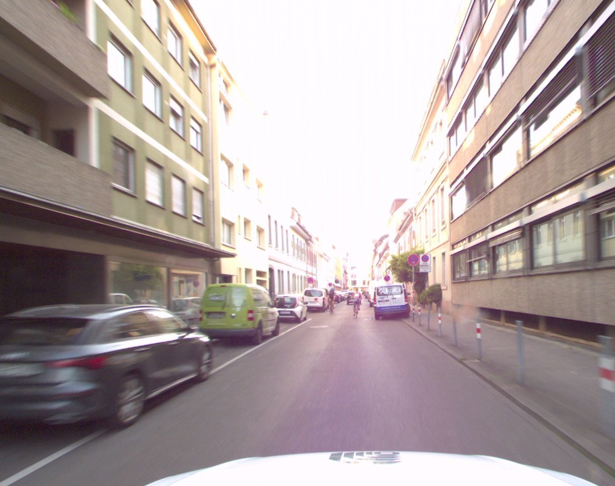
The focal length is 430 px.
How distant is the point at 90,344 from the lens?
4833mm

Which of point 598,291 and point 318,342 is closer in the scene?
point 598,291

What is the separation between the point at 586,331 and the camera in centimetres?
892

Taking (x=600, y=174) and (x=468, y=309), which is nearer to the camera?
(x=600, y=174)

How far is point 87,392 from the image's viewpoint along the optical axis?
4766 millimetres

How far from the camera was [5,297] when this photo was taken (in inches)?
509

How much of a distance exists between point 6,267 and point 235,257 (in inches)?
415

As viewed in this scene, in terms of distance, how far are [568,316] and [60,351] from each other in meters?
9.58

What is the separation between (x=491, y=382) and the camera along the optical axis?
20.6 ft

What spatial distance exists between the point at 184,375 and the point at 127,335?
1.68 metres

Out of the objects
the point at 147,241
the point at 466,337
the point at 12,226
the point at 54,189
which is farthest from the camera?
the point at 147,241

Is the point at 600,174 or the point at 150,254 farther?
the point at 150,254

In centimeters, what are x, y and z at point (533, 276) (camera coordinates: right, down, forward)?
(618, 89, 1102)

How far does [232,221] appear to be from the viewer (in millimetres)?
22382

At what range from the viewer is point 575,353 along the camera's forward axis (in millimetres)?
7847

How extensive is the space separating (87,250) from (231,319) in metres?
3.94

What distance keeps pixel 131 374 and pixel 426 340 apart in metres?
8.95

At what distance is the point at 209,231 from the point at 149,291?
20438 millimetres

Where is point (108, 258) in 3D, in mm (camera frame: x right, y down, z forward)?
(-5213, 468, 12254)

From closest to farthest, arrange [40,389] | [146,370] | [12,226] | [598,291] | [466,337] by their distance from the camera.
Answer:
[40,389] < [146,370] < [598,291] < [12,226] < [466,337]

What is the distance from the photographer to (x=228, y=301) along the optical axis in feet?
41.4

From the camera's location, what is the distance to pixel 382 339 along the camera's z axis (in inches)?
498

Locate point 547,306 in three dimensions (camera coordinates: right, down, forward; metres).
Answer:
(6.14, 1.58, 10.19)
